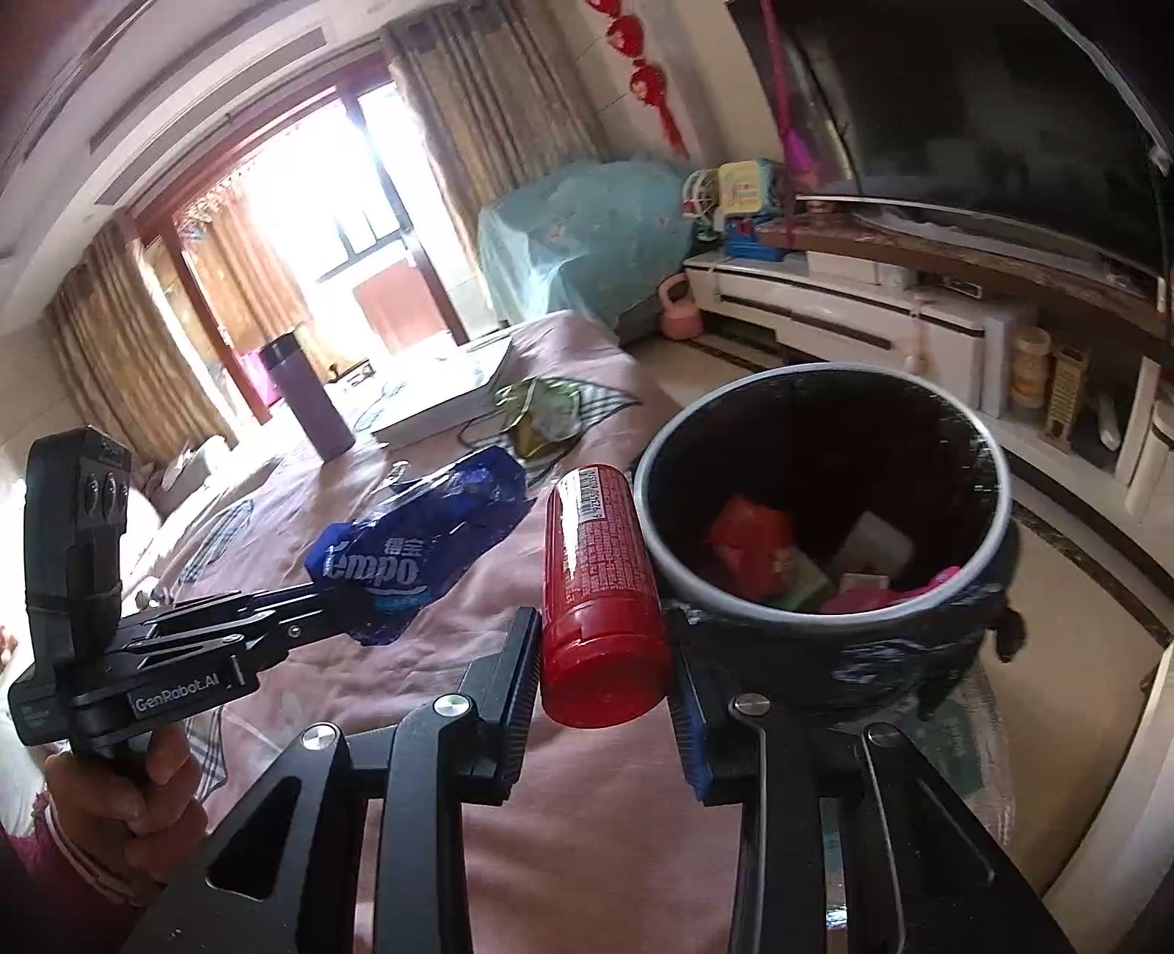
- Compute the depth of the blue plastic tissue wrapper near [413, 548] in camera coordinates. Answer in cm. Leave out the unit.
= 17.4
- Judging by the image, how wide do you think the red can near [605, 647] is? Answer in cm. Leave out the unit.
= 2.9
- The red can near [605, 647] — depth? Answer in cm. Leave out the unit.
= 9.1
